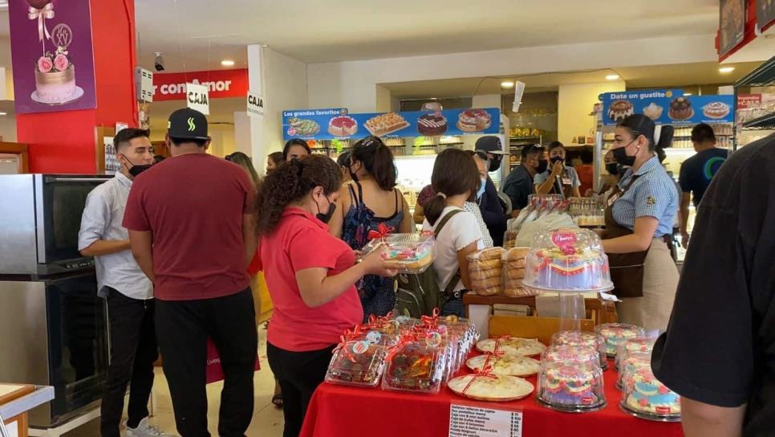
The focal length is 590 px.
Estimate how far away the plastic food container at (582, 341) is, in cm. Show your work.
Edges: (551, 338), (607, 364)
Real size ≈ 21.8 cm
Apparent size = √((607 - 551)² + (364 - 338)²) = 62 px
Depth = focal length × real size / apparent size = 590 × 21.8 / 62 = 207.5 cm
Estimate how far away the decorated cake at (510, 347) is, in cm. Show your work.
Edges: (476, 342), (545, 349)
Real size ≈ 27.2 cm
Apparent size = √((545 - 476)² + (349 - 342)²) = 69 px
Depth = focal length × real size / apparent size = 590 × 27.2 / 69 = 232.6 cm
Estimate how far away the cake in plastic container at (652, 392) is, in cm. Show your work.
Edges: (620, 399), (679, 399)
Real size ≈ 16.8 cm
Apparent size = 679 - 620 = 59 px
Depth = focal length × real size / apparent size = 590 × 16.8 / 59 = 168.0 cm
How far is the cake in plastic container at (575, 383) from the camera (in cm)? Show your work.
Edges: (536, 387), (604, 387)
Real size ≈ 20.2 cm
Apparent size = 604 - 536 = 68 px
Depth = focal length × real size / apparent size = 590 × 20.2 / 68 = 175.3 cm
